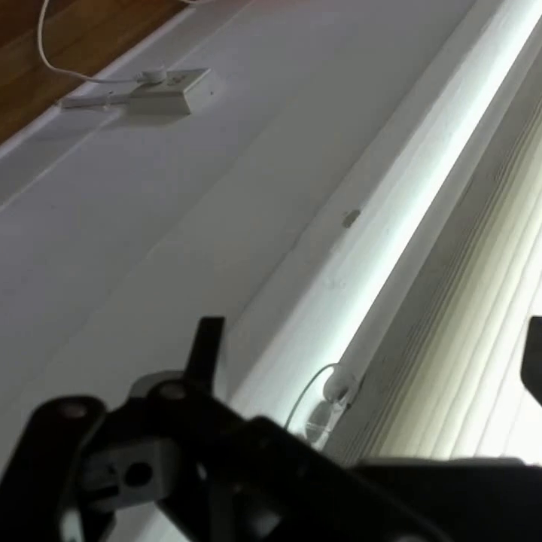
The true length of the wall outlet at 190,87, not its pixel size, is 13.4 cm.
